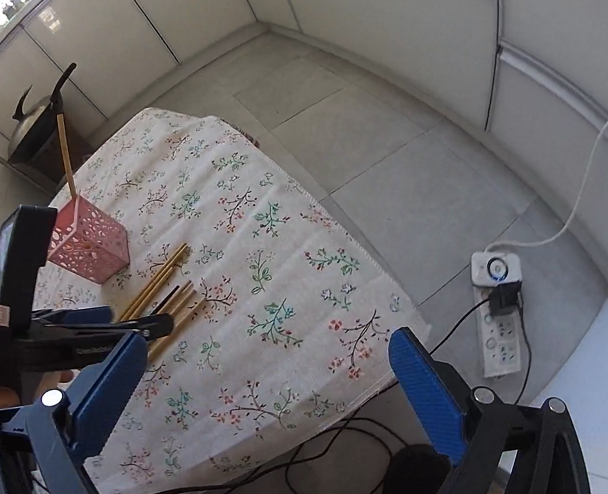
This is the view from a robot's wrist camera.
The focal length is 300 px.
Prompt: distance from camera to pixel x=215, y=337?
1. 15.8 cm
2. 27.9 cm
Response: 2

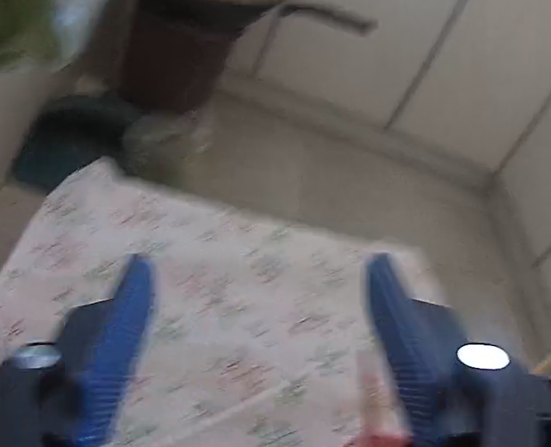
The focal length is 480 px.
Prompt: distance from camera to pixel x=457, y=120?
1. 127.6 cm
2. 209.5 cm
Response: 1

